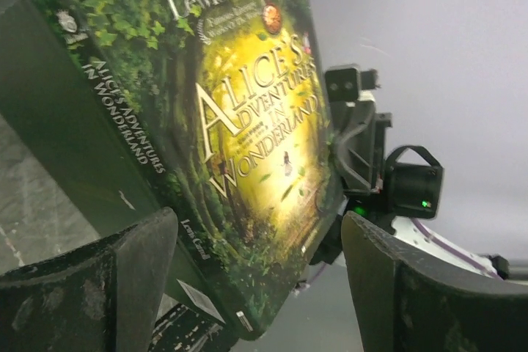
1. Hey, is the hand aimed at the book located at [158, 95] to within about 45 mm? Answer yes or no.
no
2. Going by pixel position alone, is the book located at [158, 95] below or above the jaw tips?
above
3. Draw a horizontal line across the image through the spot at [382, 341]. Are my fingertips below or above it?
above
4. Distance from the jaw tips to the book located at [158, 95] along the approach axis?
around 32 mm
